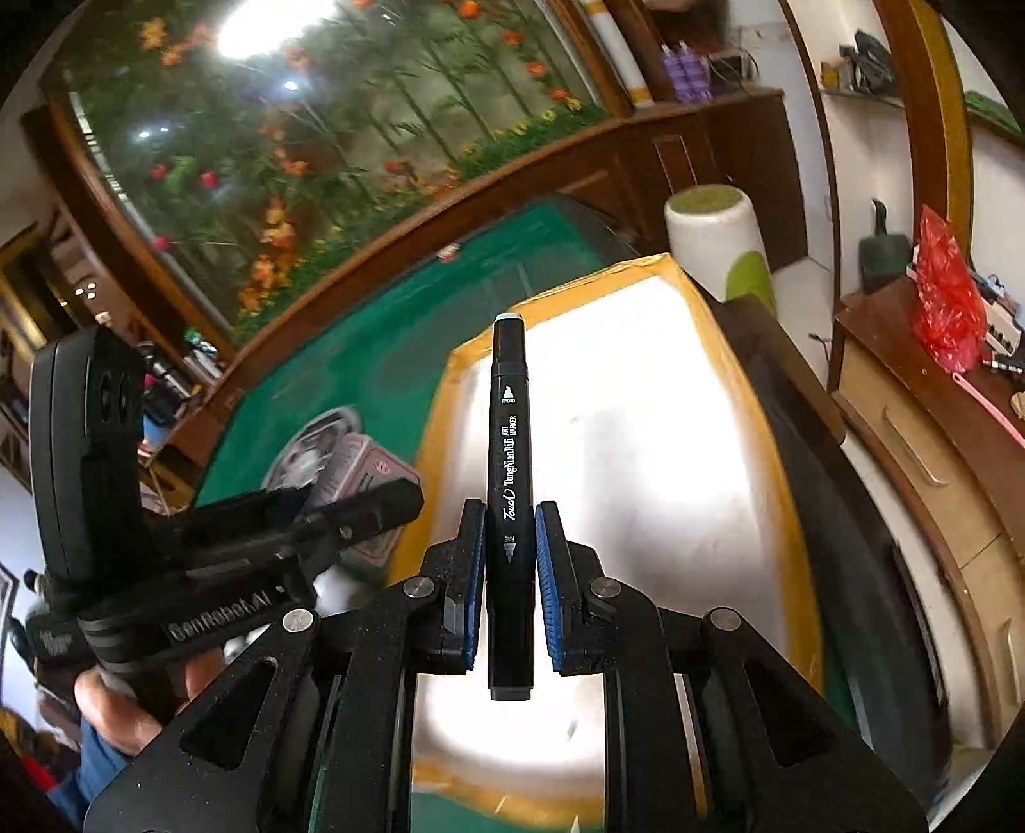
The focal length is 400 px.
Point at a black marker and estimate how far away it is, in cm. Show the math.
Location: (510, 487)
Endpoints: (487, 507), (533, 507)
Span in the image = 533 - 487 = 46 px
True span ≈ 1.3 cm
Distance = focal length · true span / span in the image = 400 · 1.3 / 46 = 11.3 cm
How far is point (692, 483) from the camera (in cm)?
17.6
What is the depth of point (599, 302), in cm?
30.4
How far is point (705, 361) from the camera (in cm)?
21.1
